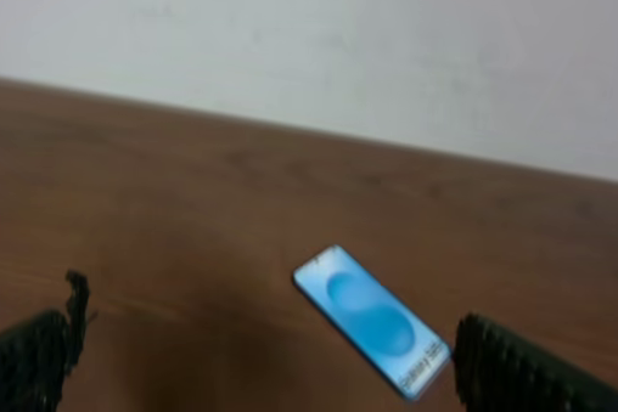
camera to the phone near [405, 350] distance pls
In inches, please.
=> about 14.5 in
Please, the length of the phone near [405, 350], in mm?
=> about 157 mm
